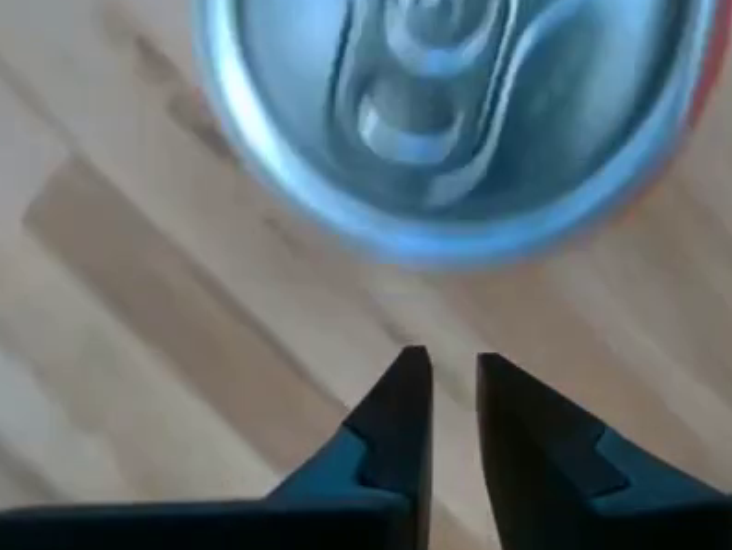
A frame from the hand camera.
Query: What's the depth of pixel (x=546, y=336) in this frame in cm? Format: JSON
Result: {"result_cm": 19.6}
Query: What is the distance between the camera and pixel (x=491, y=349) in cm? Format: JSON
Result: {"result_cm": 20.3}
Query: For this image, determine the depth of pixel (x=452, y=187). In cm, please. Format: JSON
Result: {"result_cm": 18.2}
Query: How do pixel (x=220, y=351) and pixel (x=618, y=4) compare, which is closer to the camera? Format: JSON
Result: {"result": "pixel (x=618, y=4)"}
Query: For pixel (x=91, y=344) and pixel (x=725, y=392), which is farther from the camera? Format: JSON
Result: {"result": "pixel (x=91, y=344)"}
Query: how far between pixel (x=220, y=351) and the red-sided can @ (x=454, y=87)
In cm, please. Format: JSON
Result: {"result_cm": 12.9}
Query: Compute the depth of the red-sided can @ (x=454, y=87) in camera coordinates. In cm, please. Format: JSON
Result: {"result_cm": 17.5}
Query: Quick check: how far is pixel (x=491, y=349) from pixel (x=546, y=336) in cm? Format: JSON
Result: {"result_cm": 1.9}
